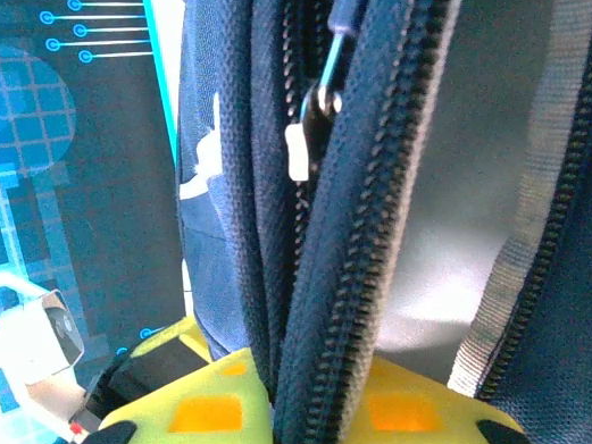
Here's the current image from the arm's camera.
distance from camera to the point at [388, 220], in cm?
Roughly 5.2 centimeters from the viewpoint.

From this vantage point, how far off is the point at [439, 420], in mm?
66 millimeters from the camera.

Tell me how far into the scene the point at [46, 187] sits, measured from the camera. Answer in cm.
Close to 60.9 centimeters.

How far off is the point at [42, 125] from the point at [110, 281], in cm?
Approximately 23.9 centimeters.

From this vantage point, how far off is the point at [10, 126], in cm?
Approximately 58.3 centimeters.

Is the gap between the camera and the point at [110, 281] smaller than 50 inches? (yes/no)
Yes.

